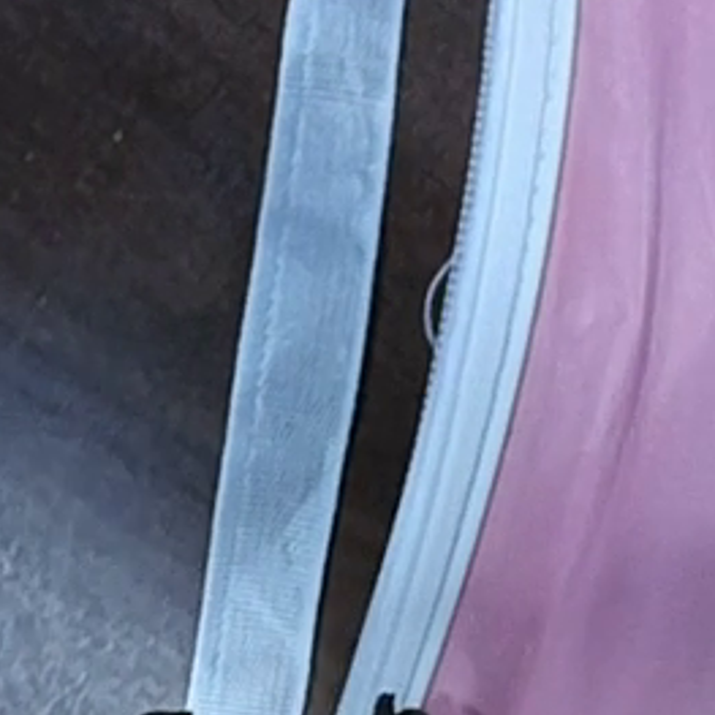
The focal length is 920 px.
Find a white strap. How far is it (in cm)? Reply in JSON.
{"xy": [311, 292], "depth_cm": 14.6}
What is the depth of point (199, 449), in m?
0.14
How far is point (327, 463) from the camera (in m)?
0.14
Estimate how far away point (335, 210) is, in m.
0.15
